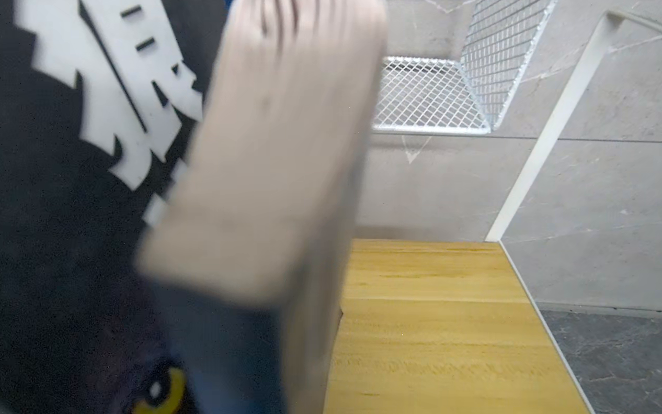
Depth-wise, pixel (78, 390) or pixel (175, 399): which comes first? Checking pixel (78, 390) against pixel (175, 399), the one with less depth is pixel (78, 390).
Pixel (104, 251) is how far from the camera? The depth of pixel (104, 251) is 7.8 cm.
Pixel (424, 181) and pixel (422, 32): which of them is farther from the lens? For pixel (424, 181) versus pixel (422, 32), the deeper object is pixel (424, 181).
